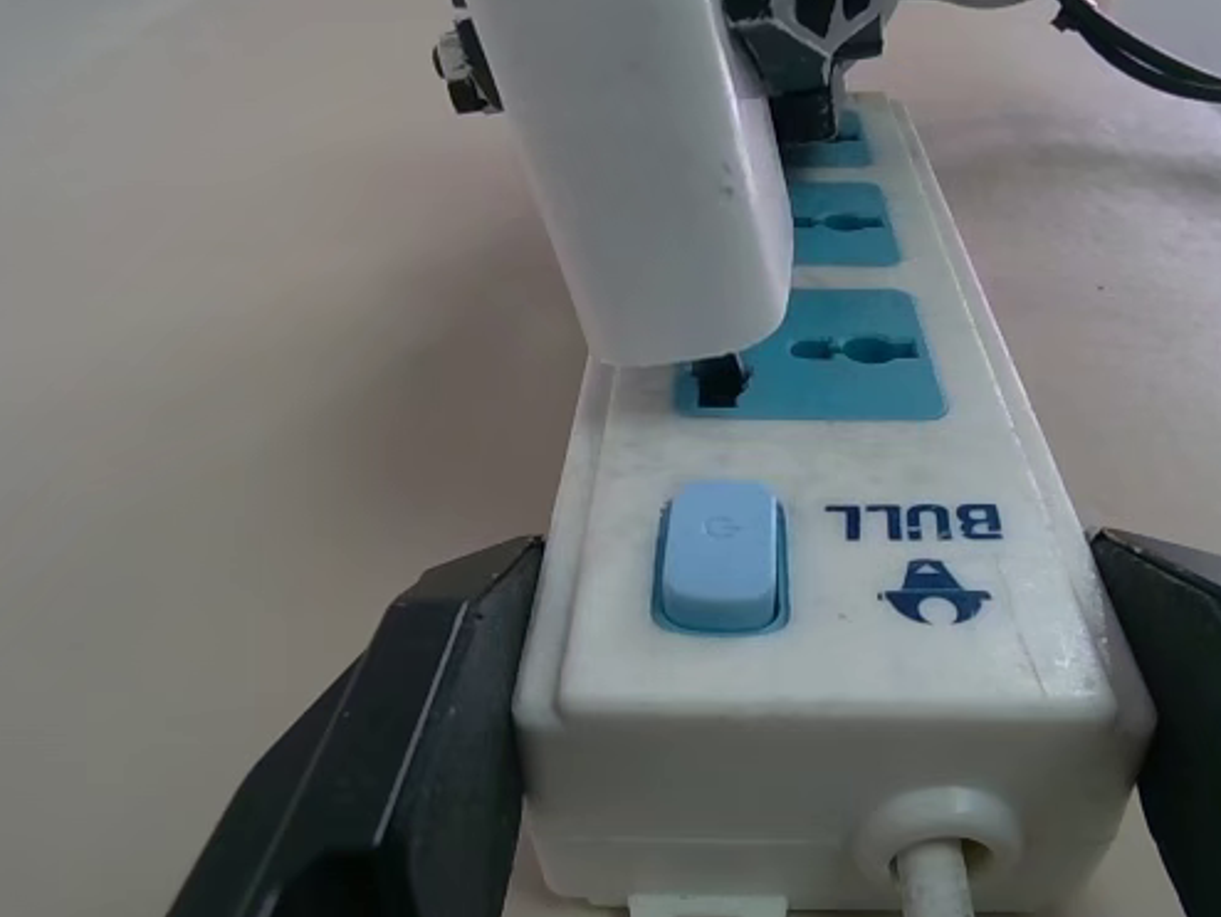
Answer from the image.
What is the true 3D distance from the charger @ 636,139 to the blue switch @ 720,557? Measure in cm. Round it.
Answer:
It comes to 4 cm.
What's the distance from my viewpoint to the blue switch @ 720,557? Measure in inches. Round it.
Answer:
Around 4 in.
